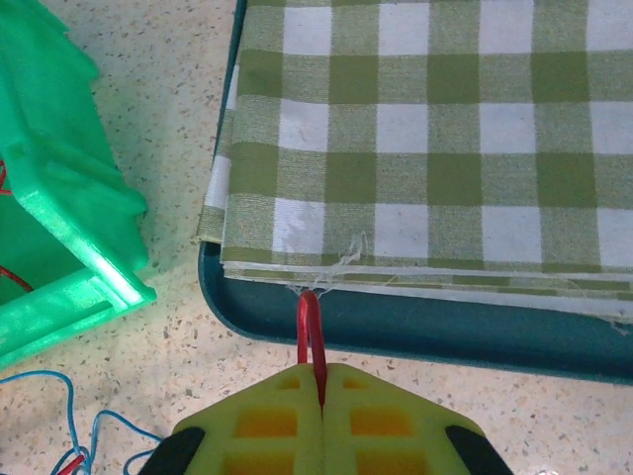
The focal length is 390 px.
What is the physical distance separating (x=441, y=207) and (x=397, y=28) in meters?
0.09

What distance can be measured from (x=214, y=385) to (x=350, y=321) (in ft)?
0.24

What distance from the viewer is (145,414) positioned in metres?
0.19

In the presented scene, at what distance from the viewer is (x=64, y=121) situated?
17.9cm

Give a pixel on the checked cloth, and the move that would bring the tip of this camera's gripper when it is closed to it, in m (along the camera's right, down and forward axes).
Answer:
(424, 129), offset (0.049, -0.088, 0.090)

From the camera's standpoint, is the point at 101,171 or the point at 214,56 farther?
the point at 214,56

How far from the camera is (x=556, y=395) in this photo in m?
0.17

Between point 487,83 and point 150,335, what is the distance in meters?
0.21

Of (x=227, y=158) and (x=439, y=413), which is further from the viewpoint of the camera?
(x=227, y=158)

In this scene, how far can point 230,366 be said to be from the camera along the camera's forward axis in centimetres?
18.9

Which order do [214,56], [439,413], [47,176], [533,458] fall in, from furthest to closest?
[214,56] > [533,458] > [47,176] > [439,413]

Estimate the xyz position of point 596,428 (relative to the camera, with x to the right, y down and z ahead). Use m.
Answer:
(0.117, 0.079, 0.161)

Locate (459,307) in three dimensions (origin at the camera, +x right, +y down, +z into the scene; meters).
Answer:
(0.063, 0.029, 0.173)

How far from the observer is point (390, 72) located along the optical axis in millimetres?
189

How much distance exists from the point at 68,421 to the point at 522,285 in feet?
0.75

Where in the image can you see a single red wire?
(303, 322)

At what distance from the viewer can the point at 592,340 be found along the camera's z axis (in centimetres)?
16.0

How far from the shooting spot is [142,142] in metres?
0.22

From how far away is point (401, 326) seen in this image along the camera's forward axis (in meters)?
0.17
